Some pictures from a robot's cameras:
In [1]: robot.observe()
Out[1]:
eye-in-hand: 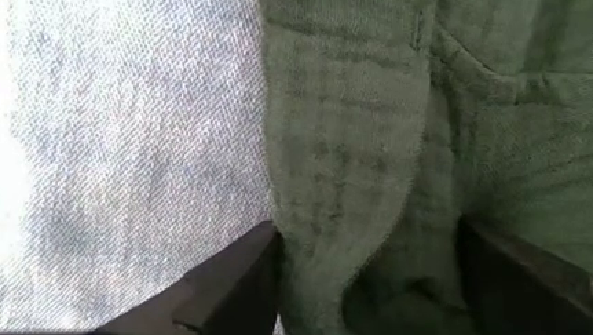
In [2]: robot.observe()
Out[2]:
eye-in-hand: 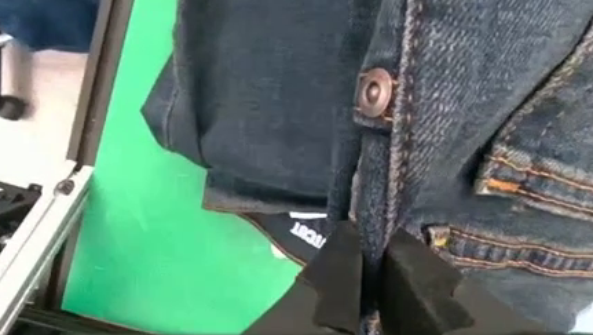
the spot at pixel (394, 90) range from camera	0.085 metres
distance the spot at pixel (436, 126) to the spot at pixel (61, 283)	0.330 metres
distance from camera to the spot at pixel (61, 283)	0.335 metres
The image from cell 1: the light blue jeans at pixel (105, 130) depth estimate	0.104 metres
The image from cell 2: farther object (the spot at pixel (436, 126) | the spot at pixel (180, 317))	the spot at pixel (180, 317)
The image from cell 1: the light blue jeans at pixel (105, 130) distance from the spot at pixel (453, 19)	0.080 metres
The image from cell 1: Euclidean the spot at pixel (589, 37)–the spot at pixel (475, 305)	0.063 metres
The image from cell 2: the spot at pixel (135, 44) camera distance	0.296 metres
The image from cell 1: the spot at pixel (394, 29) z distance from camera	0.088 metres
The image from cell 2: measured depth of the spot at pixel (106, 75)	0.303 metres
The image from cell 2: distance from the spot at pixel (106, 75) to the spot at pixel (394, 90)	0.265 metres
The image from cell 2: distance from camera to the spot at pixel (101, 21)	0.292 metres
